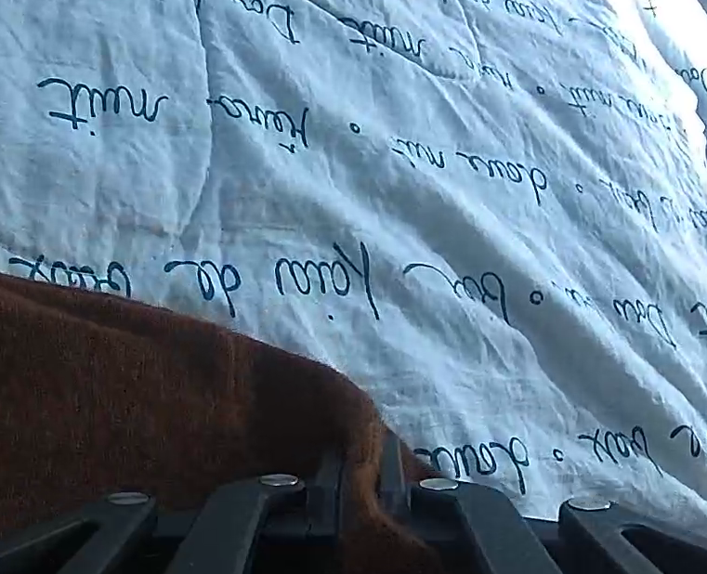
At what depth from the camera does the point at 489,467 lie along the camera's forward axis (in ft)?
0.750

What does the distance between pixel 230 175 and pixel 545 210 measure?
0.501 ft

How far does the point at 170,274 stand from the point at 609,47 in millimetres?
327

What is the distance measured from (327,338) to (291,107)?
0.094m

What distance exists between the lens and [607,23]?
1.364 feet

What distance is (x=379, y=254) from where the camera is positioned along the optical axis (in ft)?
0.789

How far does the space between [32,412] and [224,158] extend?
121 millimetres

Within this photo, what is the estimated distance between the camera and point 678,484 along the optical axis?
263mm

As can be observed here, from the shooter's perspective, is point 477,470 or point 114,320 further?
point 477,470

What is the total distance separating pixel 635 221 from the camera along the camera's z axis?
1.070 feet

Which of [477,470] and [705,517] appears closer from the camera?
[477,470]

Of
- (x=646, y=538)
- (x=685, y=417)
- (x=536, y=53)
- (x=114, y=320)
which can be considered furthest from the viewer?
(x=536, y=53)

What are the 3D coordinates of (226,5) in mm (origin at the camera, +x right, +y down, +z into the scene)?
(-53, -116, 267)

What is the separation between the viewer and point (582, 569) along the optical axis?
0.272ft

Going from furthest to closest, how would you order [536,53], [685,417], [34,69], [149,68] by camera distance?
[536,53] > [685,417] > [149,68] > [34,69]

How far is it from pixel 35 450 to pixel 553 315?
0.653 ft

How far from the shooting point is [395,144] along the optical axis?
27.4 cm

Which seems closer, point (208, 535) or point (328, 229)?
point (208, 535)

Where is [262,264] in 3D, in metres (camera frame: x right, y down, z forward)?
(-0.029, -0.007, 0.220)

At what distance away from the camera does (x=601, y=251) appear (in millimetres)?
311

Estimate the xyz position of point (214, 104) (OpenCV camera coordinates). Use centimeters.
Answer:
(-5.0, -6.6, 24.1)

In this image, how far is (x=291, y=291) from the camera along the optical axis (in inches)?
8.70

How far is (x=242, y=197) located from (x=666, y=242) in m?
0.229
